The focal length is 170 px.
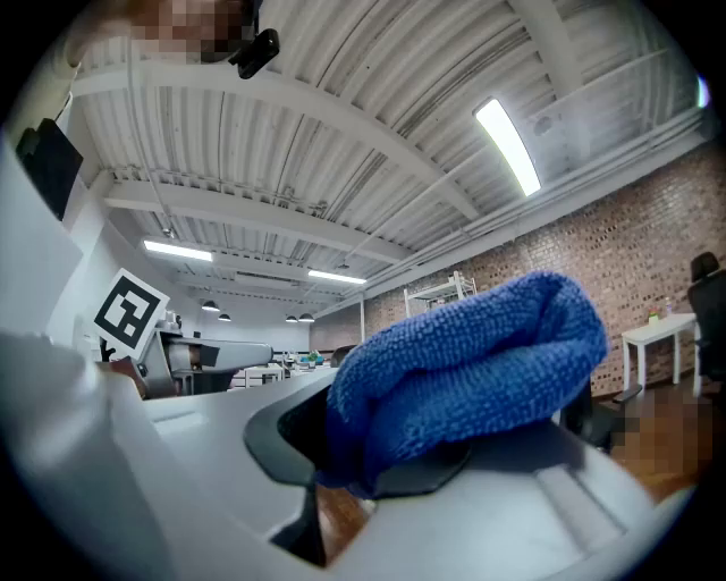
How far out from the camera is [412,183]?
73.64 inches

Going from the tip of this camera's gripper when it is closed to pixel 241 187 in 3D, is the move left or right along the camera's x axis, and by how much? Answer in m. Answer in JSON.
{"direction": "left", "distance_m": 1.491}

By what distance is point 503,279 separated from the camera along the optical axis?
2.08 metres

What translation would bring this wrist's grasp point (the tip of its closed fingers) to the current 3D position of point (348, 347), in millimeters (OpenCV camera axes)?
(-102, 410, 1112)

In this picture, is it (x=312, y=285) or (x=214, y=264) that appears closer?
(x=214, y=264)

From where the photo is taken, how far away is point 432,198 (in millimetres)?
2107

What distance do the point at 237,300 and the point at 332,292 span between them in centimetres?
259.8

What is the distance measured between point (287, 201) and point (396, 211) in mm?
1525

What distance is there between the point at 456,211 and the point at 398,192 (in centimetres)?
102.9

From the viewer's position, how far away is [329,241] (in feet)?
8.01

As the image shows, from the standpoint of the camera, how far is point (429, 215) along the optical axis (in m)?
2.44

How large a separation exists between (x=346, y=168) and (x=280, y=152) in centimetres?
71.8

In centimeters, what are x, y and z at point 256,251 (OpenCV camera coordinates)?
(-219.3, -69.7, 316.1)

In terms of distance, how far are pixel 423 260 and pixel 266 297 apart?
158.07 inches

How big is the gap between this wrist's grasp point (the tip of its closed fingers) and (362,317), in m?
4.83

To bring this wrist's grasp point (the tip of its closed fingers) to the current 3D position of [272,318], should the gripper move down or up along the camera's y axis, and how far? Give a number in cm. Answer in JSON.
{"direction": "down", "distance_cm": 82.9}

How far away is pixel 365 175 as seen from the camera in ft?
5.78

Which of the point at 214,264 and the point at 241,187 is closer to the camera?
the point at 241,187

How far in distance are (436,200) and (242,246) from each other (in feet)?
11.63

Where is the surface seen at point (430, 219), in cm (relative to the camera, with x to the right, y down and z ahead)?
(107.1, -105.2, 254.5)

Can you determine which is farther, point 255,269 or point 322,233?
point 255,269

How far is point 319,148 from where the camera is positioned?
4.605 ft

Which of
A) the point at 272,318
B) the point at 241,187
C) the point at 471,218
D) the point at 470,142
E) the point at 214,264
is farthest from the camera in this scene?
the point at 272,318

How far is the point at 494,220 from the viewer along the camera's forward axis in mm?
1890

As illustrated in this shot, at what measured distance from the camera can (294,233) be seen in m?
2.18

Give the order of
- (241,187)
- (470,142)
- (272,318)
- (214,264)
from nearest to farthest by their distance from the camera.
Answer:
(470,142), (241,187), (214,264), (272,318)

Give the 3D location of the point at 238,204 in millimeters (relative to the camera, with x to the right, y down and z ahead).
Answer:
(-1575, -1016, 1766)
